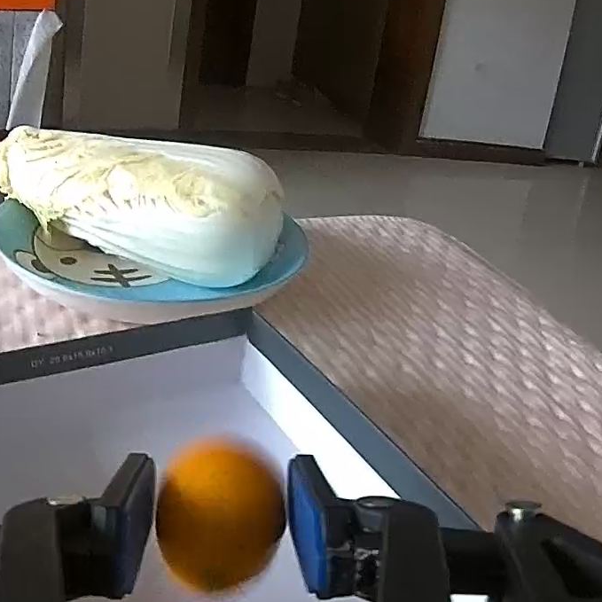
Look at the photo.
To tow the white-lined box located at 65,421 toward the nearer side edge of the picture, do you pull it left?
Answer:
yes
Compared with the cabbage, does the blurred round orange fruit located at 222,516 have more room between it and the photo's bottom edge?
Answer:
no
